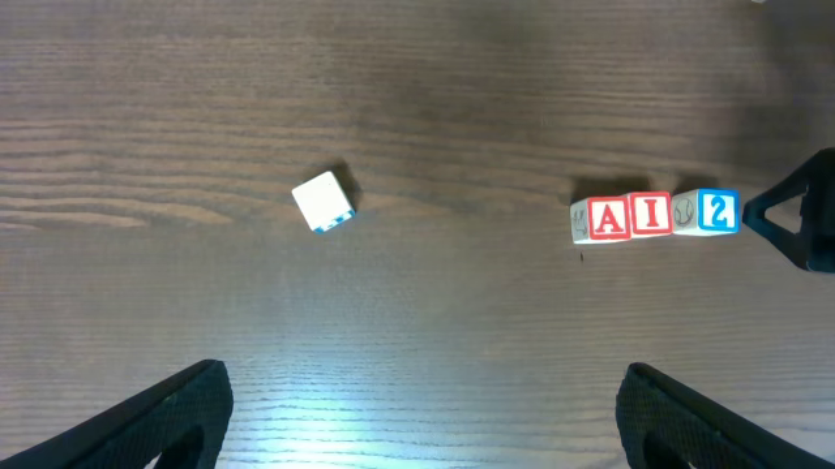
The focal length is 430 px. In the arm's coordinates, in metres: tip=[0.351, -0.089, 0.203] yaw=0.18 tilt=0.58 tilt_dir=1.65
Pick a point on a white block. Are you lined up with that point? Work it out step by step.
White block: at (602, 226)
Where the gripper would land: (399, 315)
Offset right in the picture ≈ 0.136 m
Offset up in the picture ≈ 0.064 m
Picture right, in the arm's axes = (cos(yaw), sin(yaw)) = (cos(0.18), sin(0.18)) = (0.984, 0.179)
Picture up, in the arm's axes = (-sin(yaw), cos(yaw)) = (-0.179, 0.984)
Move = offset right * picture right + offset up * picture up = 0.136 * (0.984, 0.179) + 0.064 * (-0.179, 0.984) = (0.122, 0.087) m
Target = tip + move = (0.351, -0.089) + (0.122, 0.087) = (0.473, -0.002) m
Distance to move = sqrt(0.122^2 + 0.087^2) = 0.150 m
Lined up (within 0.02 m)? 0.150 >= 0.02, so no
